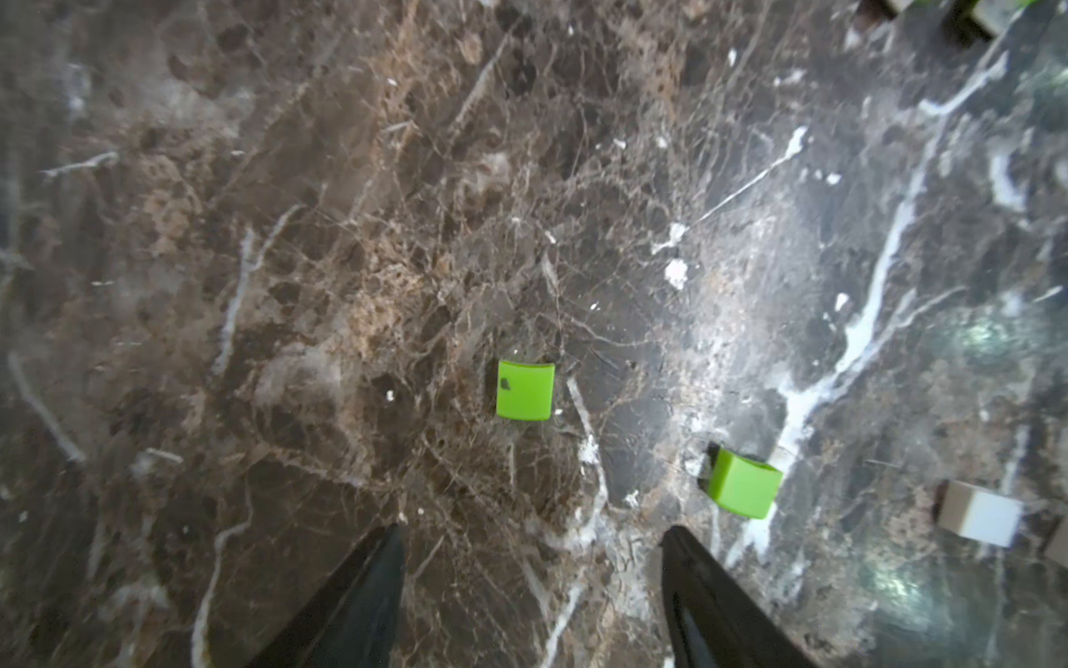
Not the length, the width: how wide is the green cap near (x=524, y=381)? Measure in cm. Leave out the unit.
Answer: 1.8
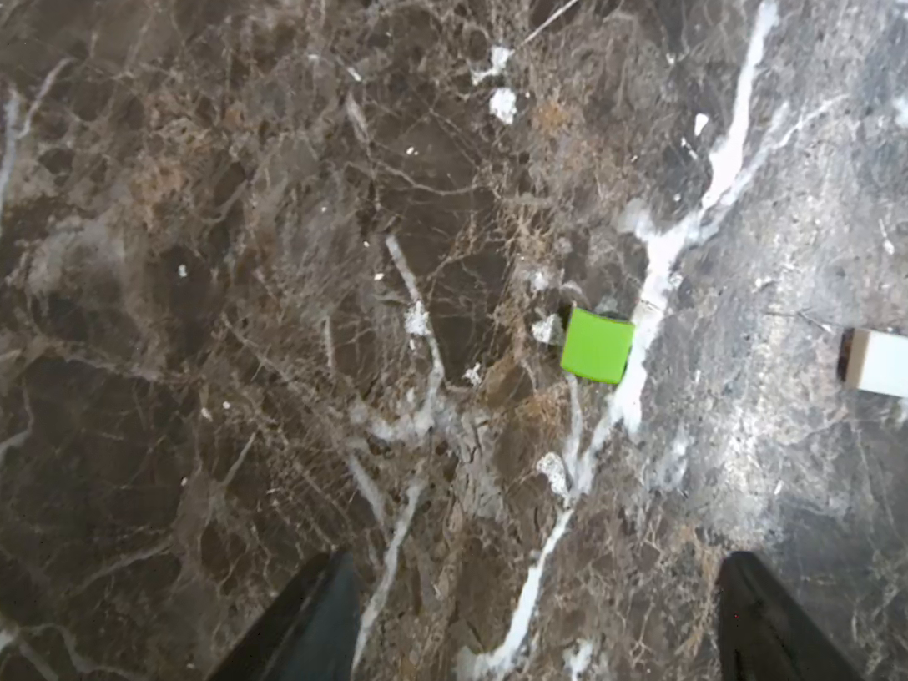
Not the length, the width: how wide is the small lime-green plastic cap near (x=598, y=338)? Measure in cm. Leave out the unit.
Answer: 1.8
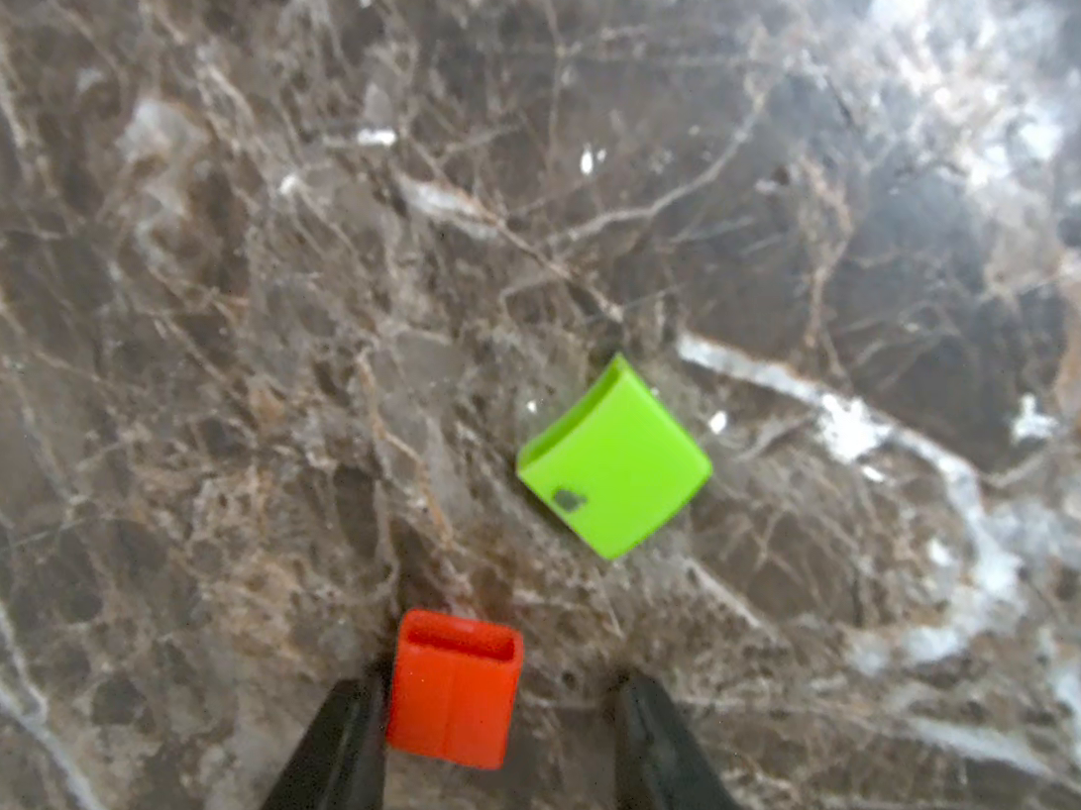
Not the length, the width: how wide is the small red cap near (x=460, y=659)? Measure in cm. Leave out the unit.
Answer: 1.7
